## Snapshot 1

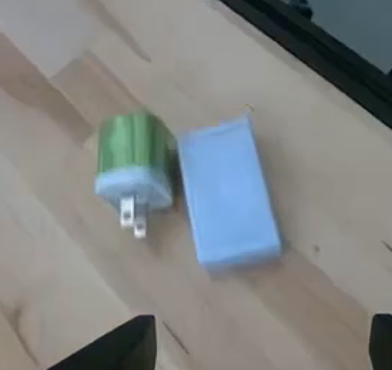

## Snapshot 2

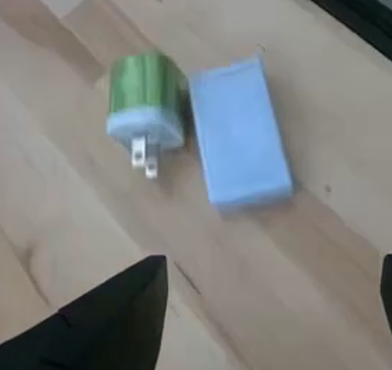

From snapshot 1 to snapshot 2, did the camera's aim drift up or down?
down
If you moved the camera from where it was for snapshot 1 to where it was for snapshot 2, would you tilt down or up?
down
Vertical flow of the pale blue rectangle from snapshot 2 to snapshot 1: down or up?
down
